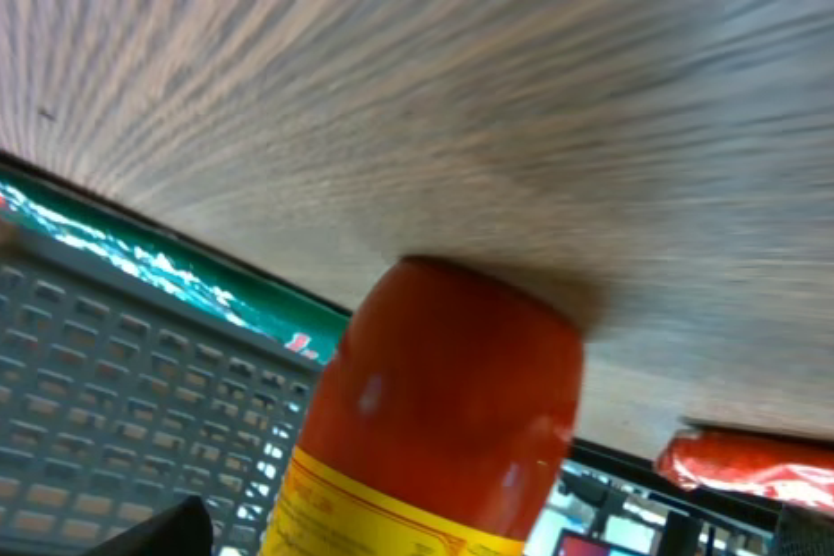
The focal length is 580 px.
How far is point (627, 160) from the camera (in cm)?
6.4
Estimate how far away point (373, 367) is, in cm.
12.2
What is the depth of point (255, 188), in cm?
13.5
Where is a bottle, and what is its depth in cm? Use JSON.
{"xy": [434, 440], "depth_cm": 11.5}
